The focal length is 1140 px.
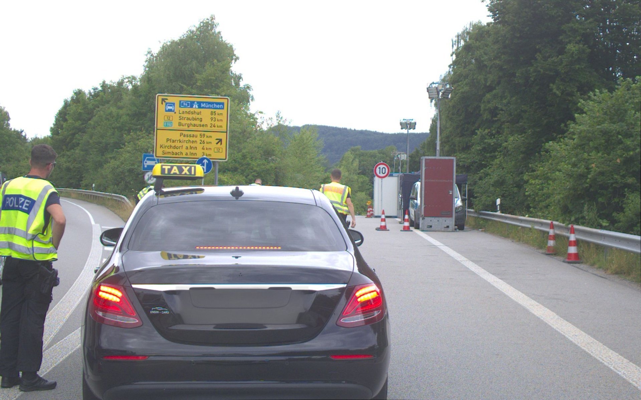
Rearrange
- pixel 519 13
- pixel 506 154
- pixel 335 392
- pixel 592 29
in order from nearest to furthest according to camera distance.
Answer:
pixel 335 392, pixel 592 29, pixel 519 13, pixel 506 154

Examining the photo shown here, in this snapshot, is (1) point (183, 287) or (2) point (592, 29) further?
(2) point (592, 29)

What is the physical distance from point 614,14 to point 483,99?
19.6 m

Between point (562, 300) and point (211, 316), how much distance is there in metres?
10.1

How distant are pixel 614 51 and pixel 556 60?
2.34 m

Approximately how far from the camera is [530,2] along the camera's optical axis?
42.2 m

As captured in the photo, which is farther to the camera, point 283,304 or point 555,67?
point 555,67

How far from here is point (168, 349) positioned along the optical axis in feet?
19.7

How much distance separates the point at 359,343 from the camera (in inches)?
241

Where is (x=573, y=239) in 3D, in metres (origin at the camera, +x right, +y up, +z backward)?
(5.72, -0.96, -25.68)

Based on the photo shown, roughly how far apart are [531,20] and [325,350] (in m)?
37.1

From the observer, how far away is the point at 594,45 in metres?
41.9

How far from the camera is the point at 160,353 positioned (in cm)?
600

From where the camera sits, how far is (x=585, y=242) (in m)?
23.2

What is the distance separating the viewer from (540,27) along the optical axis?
4159cm

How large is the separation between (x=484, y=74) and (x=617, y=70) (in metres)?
16.5

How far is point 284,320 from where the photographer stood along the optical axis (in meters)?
6.23

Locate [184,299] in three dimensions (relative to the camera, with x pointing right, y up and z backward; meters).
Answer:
(-0.71, -0.55, -6.11)

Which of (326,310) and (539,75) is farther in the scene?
(539,75)

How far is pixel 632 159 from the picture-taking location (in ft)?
78.3

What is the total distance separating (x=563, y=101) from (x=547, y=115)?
85.4 inches

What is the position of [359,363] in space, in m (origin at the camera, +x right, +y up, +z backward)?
(0.21, -0.88, -6.04)

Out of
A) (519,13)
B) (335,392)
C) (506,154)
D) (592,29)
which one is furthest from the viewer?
(506,154)
